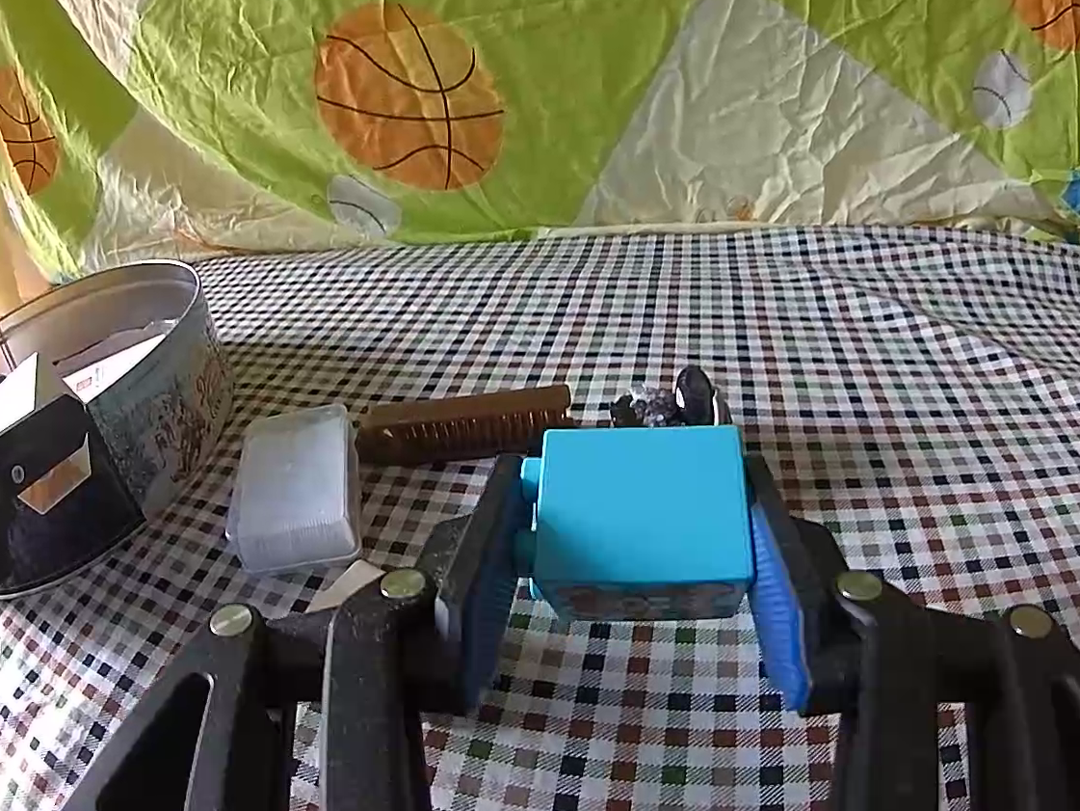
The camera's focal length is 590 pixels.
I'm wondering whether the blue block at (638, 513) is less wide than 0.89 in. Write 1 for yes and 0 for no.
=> 0
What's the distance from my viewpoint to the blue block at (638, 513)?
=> 3.9 in
